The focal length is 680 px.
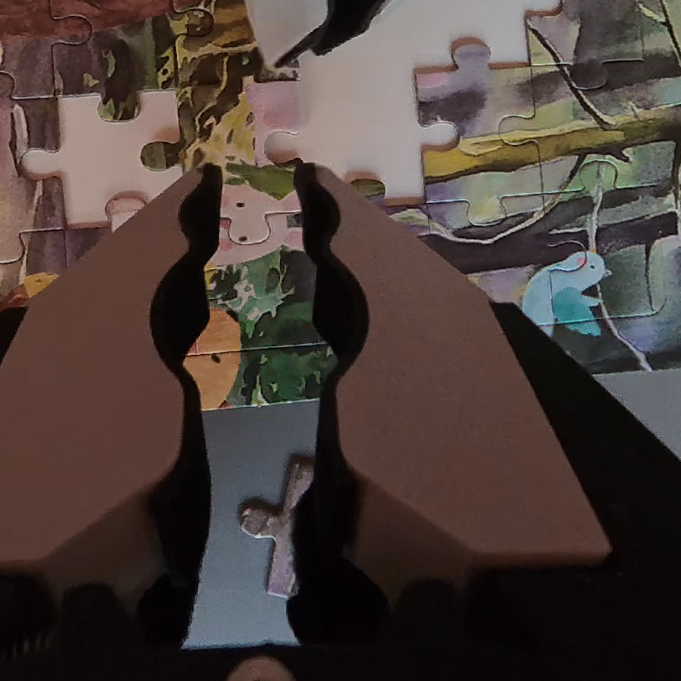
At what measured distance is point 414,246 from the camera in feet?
0.353

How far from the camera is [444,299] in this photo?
9.8cm

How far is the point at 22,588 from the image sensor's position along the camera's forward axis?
64 millimetres

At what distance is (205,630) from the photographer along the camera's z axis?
0.182 meters

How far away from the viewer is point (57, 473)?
0.072m

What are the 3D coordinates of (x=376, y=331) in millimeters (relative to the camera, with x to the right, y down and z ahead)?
(4, -2, 92)

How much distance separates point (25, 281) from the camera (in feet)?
0.538

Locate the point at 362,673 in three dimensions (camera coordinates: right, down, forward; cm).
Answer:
(0.1, 2.5, 5.7)

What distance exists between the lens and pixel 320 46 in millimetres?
159

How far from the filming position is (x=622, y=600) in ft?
0.222

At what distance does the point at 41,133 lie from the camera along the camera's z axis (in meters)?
0.160
